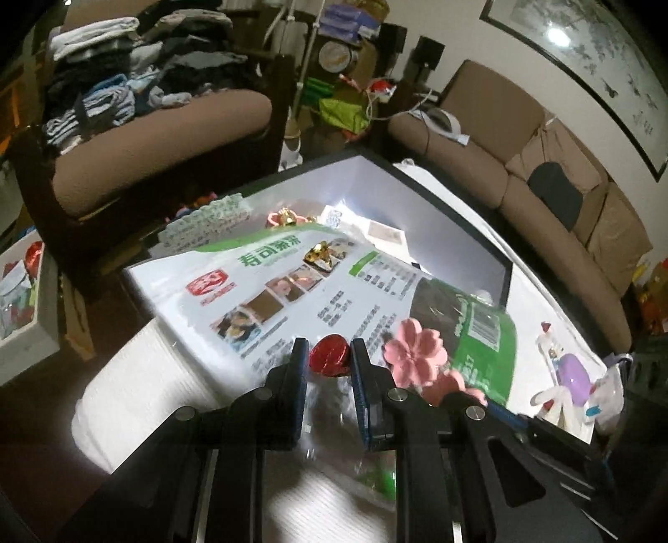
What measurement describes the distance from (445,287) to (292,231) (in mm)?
159

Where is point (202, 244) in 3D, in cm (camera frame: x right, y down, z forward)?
(-11.6, -3.0, 21.7)

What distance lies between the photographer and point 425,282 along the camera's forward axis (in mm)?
227

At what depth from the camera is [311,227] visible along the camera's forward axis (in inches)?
10.49

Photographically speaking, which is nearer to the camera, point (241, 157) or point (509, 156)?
point (241, 157)

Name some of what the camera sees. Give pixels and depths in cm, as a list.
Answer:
- red foil candy (330, 357): 12.0 cm
- large green-and-white packet (317, 288): 18.8 cm

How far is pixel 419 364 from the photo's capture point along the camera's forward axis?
0.146 meters

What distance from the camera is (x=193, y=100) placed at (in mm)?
540

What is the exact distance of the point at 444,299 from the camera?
211 millimetres

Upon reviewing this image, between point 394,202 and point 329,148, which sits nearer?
point 394,202

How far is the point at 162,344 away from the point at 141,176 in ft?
1.635

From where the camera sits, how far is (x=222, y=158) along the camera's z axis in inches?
27.75

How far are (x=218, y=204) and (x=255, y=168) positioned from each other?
2.457 ft

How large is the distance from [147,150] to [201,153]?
0.180m

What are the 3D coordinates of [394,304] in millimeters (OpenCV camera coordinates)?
(51, 21, 192)

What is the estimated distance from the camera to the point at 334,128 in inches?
50.37

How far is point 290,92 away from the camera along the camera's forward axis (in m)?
0.726
